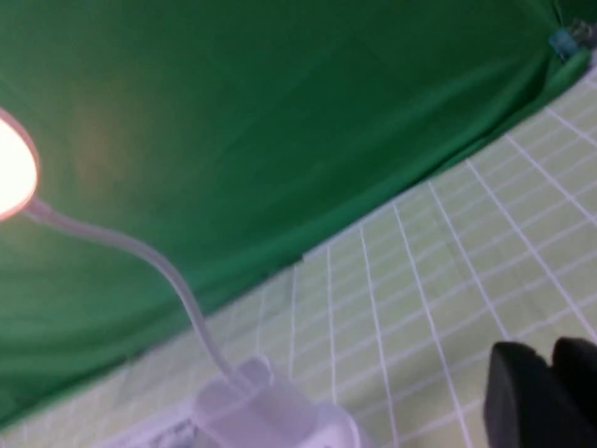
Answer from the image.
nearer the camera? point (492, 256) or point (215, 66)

Point (492, 256).

